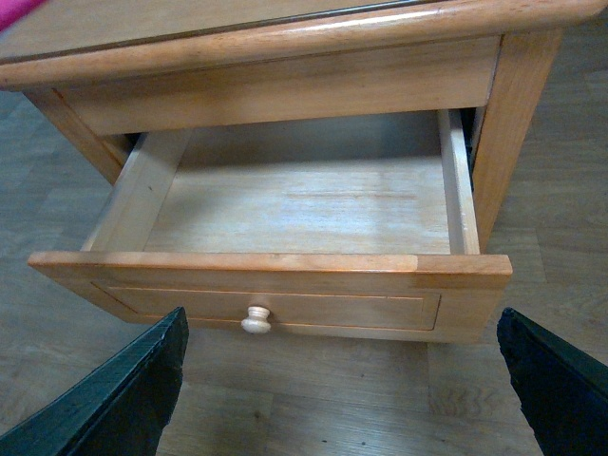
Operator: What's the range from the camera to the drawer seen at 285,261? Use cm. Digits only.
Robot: 25.9
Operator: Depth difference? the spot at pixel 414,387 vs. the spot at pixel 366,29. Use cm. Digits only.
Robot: 31.7
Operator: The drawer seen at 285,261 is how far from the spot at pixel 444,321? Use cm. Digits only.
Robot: 13.7
